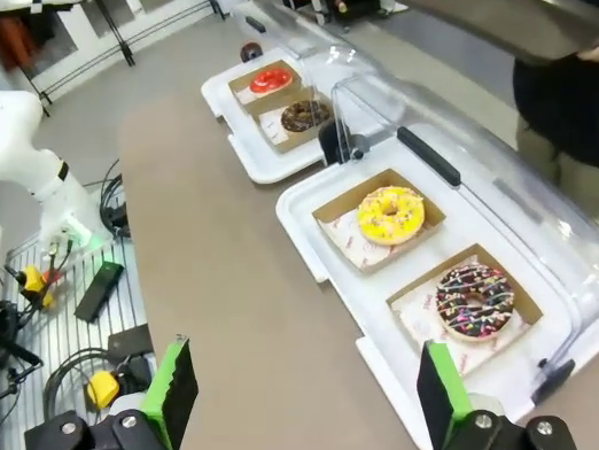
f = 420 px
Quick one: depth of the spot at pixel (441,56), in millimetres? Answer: 2424 mm
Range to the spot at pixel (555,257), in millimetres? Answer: 302 mm
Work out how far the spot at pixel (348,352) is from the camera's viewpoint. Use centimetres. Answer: 48.4 cm
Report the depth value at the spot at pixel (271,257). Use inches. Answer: 24.0 in
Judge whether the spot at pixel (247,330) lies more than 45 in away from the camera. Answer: No
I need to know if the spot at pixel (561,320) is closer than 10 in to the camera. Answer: No
